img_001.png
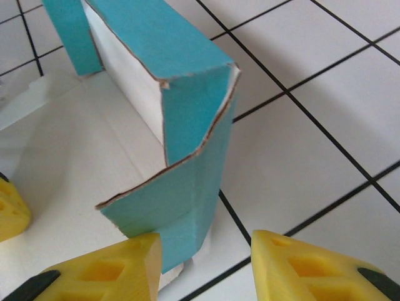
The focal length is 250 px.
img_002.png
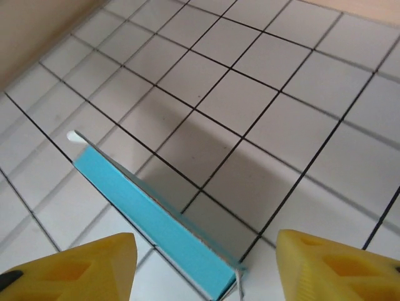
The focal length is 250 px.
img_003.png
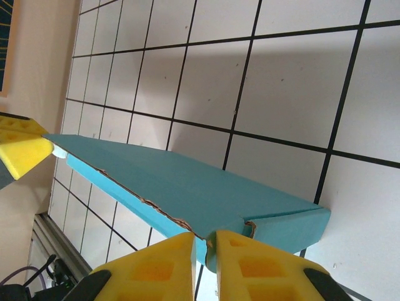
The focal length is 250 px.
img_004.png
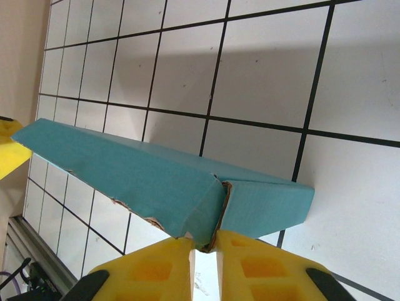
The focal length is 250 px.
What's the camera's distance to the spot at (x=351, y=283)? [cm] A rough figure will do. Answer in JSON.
{"value_cm": 17}
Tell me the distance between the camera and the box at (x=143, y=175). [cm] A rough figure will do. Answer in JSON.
{"value_cm": 11}
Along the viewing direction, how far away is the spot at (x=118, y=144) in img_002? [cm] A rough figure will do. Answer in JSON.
{"value_cm": 42}
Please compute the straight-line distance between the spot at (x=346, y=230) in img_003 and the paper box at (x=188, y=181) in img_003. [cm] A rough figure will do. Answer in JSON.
{"value_cm": 13}
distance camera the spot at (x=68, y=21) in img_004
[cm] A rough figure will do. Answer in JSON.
{"value_cm": 49}
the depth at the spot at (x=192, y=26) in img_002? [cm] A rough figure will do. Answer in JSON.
{"value_cm": 50}
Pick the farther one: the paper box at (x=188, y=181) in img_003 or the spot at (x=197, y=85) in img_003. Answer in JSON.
{"value": "spot at (x=197, y=85) in img_003"}
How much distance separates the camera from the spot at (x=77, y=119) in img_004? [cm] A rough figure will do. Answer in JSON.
{"value_cm": 44}
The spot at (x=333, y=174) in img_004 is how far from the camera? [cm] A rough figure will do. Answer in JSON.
{"value_cm": 18}
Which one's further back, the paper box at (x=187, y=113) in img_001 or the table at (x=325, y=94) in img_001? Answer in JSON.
{"value": "table"}
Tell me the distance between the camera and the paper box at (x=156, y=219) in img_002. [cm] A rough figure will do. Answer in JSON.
{"value_cm": 21}
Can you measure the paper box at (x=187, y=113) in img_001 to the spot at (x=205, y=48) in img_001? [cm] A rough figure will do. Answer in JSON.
{"value_cm": 2}
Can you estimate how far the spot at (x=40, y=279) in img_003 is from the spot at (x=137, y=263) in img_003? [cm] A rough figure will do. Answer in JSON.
{"value_cm": 70}
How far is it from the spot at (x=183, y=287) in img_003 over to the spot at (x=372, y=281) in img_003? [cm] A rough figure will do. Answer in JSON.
{"value_cm": 19}
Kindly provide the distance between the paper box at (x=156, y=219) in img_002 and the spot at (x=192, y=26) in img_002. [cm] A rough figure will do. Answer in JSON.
{"value_cm": 43}
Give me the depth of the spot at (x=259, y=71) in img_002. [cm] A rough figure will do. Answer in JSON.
{"value_cm": 42}
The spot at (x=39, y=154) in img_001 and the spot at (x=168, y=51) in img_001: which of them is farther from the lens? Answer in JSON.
{"value": "spot at (x=39, y=154) in img_001"}
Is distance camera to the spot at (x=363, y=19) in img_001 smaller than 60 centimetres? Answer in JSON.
{"value": true}
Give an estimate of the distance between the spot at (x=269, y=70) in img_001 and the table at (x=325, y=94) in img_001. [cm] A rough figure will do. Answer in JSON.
{"value_cm": 6}
